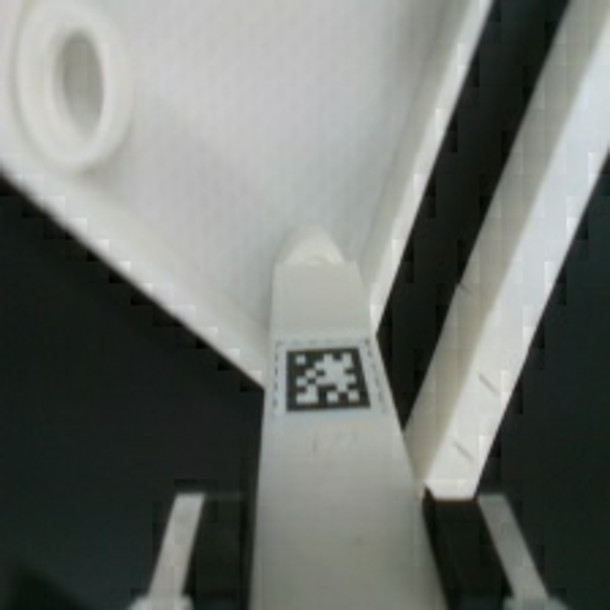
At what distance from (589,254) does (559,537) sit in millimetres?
89

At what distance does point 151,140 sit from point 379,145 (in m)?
0.100

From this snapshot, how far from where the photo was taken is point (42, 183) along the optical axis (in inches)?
6.29

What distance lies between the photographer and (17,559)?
205 millimetres

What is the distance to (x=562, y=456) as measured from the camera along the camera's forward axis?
0.230 meters

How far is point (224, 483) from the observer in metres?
0.211

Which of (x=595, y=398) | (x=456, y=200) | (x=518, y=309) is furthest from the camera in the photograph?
(x=595, y=398)

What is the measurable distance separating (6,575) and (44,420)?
5.1 centimetres

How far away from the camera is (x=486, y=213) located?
20.6cm

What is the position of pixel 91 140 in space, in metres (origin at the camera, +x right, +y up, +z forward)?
(-0.084, 0.035, 0.166)

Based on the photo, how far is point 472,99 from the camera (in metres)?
0.198

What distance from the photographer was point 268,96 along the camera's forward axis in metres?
0.187

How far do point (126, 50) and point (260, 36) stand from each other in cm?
5.4

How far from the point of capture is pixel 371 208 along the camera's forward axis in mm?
199

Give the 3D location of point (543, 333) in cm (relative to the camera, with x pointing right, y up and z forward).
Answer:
(11.8, -0.9, 21.9)

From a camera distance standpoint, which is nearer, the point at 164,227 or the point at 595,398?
the point at 164,227

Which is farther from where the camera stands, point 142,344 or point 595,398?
point 595,398

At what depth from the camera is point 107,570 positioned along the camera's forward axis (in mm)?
210

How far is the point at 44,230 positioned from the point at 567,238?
0.220 m

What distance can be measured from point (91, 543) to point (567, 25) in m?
0.259

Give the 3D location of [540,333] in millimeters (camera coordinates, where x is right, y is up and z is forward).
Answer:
(117, -9, 219)

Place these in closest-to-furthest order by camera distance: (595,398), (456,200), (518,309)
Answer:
(518,309)
(456,200)
(595,398)
